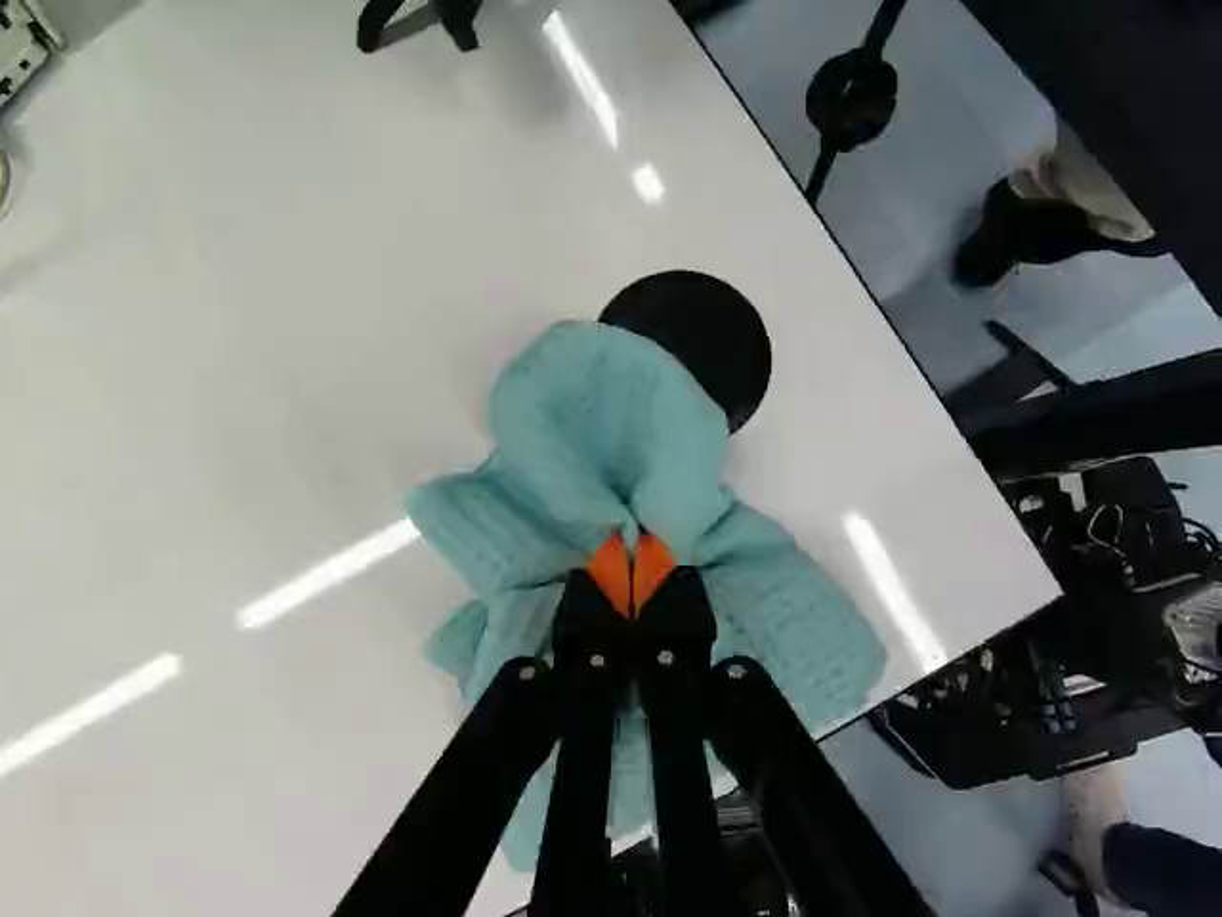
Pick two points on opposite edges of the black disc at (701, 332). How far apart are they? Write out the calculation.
True size ≈ 8.3 cm
Edges: (637, 279), (766, 387)
Size in the image = √((766 − 637)² + (387 − 279)²) = 168 px
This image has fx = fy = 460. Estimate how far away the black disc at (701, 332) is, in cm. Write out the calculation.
Distance from the camera = focal length × true size / size in the image = 460 × 8.3 / 168 = 22.7 cm
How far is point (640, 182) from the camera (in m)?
0.233
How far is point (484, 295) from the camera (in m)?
0.233
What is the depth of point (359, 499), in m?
0.229
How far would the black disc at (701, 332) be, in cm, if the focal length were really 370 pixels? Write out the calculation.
Distance from the camera = focal length × true size / size in the image = 370 × 8.3 / 168 = 18.3 cm
